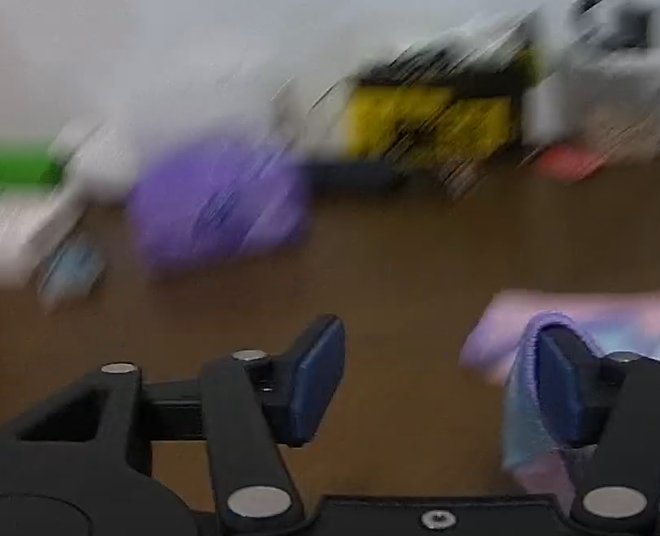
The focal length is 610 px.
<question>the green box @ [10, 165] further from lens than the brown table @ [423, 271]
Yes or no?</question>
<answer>Yes</answer>
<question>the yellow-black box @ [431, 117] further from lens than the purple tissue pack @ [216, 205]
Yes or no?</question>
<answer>Yes</answer>
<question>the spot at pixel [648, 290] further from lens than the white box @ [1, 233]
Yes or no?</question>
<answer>No</answer>
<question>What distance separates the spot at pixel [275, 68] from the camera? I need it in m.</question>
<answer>About 0.664 m from the camera.</answer>
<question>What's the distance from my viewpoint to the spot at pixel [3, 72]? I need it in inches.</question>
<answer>The depth is 26.6 in.</answer>
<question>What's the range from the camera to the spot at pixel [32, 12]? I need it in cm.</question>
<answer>Close to 64.1 cm.</answer>
